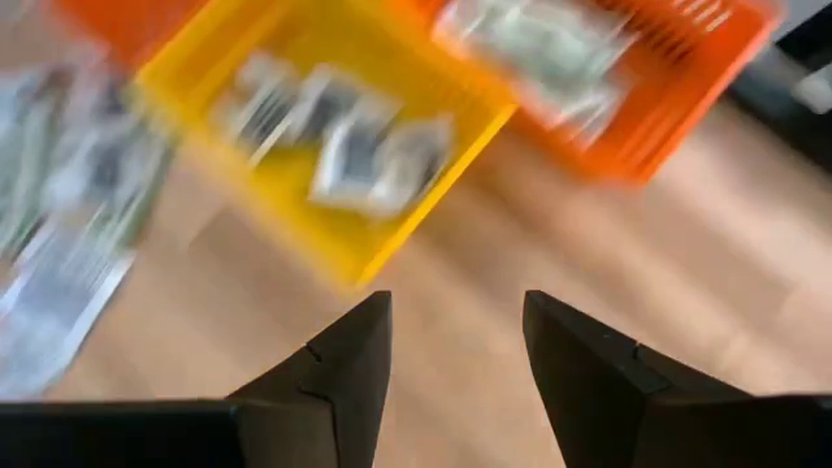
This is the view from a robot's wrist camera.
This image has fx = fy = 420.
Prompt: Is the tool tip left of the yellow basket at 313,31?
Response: No

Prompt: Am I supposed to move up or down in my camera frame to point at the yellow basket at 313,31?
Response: To aim directly at the yellow basket at 313,31, the end effector must shift, in its own camera frame, up.

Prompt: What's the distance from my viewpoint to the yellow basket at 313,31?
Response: The range from the camera to the yellow basket at 313,31 is 255 millimetres.

